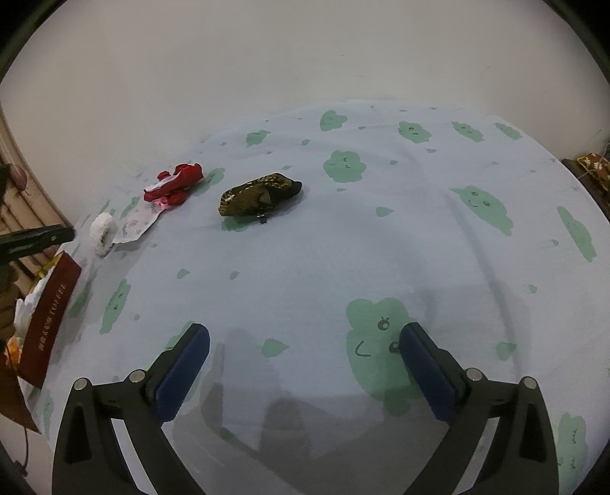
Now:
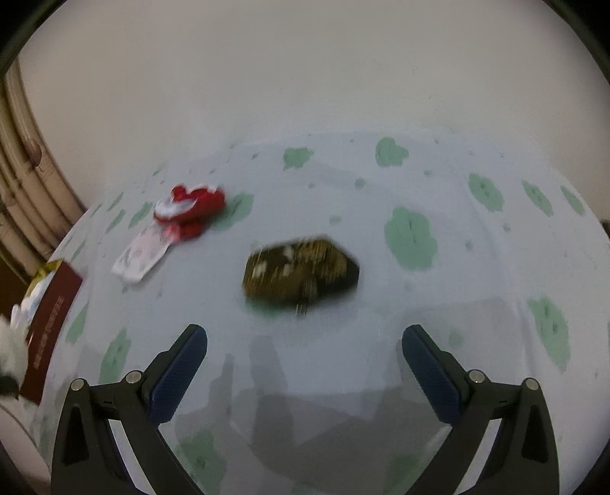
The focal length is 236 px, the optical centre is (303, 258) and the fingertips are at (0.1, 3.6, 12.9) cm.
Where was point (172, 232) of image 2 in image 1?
[161, 203]
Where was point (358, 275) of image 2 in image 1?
[301, 187]
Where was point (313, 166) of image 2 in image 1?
[270, 140]
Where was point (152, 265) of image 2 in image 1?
[147, 228]
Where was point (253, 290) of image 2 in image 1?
[225, 208]
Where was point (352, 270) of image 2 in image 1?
[296, 184]
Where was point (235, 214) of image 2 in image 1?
[211, 181]
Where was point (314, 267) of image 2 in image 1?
[266, 183]
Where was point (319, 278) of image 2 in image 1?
[270, 186]
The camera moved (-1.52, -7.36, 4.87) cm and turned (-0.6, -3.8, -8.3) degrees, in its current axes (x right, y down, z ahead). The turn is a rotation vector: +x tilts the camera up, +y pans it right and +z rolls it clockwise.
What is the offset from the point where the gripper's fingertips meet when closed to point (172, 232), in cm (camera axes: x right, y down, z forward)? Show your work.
Same point in image 1: (161, 203)
Lens distortion: too large to triangulate
Estimated depth ~ 22.5 cm
Right of the camera ~ -14.2 cm
Down from the camera ~ -2.9 cm
From the fingertips = (right, down, depth) - fingertips = (-14.2, -2.9, 22.5) - (0.1, 3.6, 12.9) = (-14.3, -6.5, 9.6) cm
If I closed now, would that point be between the fingertips? no
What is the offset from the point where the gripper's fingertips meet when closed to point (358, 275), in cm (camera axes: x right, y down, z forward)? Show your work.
Same point in image 1: (301, 187)
Lens distortion: small
Without the rotation = (301, 187) rotated by (0.6, 3.8, 8.3) degrees = (327, 186)
Parallax in y = 186 - 275 = -89 px
Pixels from centre = 186 - 258 = -72 px
Depth = (focal length * move down - pixels from centre * move ahead) / parallax = (236 * (-7.36) - (-72) * 4.87) / (-89) = (-1736.96 - (-350.64)) / (-89) = -1386.32 / (-89) = 15.6 cm
Right of the camera = (x - centre x) * depth / focal length = (358 - 303) * 15.6 / 236 = 3.6 cm
Down from the camera = (y - centre y) * depth / focal length = (275 - 258) * 15.6 / 236 = 1.1 cm
From the fingertips = (right, down, depth) - fingertips = (3.6, 1.1, 15.6) - (0.1, 3.6, 12.9) = (3.5, -2.5, 2.7) cm
If I closed now, would that point be between the fingertips? no
